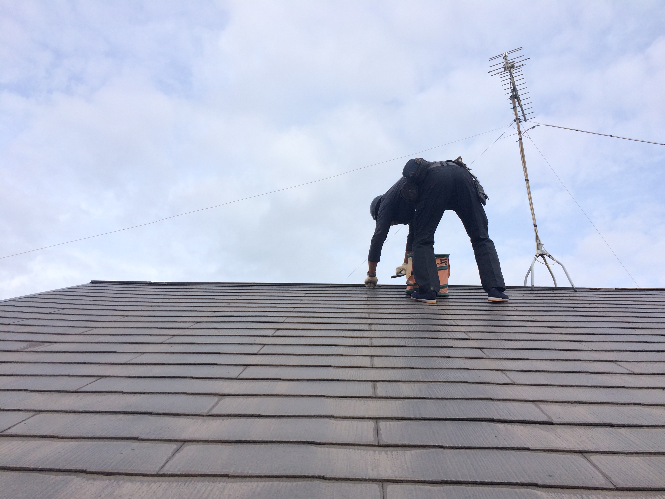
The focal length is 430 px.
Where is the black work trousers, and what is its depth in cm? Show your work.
Position in the image: (470, 215)
Edges: (441, 167), (486, 291)
Apparent size = sqrt((486 - 441)^2 + (291 - 167)^2) = 132 px
True size ≈ 80.7 cm
Depth = focal length * true size / apparent size = 430 * 80.7 / 132 = 262.9 cm
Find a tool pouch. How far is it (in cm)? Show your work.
Position in the image: (475, 180)
Edges: (458, 156), (487, 203)
Apparent size = sqrt((487 - 458)^2 + (203 - 156)^2) = 55 px
True size ≈ 34.1 cm
Depth = focal length * true size / apparent size = 430 * 34.1 / 55 = 266.6 cm
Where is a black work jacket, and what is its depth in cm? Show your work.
Position in the image: (390, 215)
Edges: (375, 261), (405, 179)
Apparent size = sqrt((405 - 375)^2 + (261 - 179)^2) = 87 px
True size ≈ 62.8 cm
Depth = focal length * true size / apparent size = 430 * 62.8 / 87 = 310.4 cm
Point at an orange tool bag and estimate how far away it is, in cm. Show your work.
Position in the image: (439, 269)
Edges: (406, 279), (449, 271)
Apparent size = sqrt((449 - 406)^2 + (279 - 271)^2) = 44 px
True size ≈ 29.5 cm
Depth = focal length * true size / apparent size = 430 * 29.5 / 44 = 288.3 cm
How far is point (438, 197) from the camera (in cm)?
261.8
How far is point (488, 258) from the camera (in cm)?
255.8
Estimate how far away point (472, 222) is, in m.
2.62
